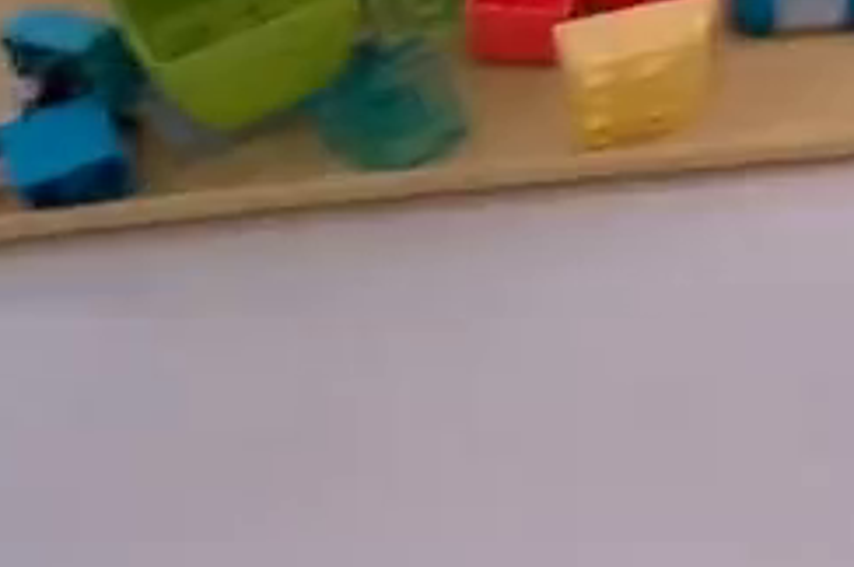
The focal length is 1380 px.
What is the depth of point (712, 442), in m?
0.354
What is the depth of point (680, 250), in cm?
39.1
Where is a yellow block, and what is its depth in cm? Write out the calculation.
Position in the image: (635, 64)
Endpoints: (569, 87), (709, 56)
Size in pixels = sqrt((709 - 569)^2 + (87 - 56)^2) = 143 px
Real size: about 4.2 cm
Distance from the camera = focal length * real size / size in pixels = 1380 * 4.2 / 143 = 40.5 cm
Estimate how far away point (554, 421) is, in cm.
36.1
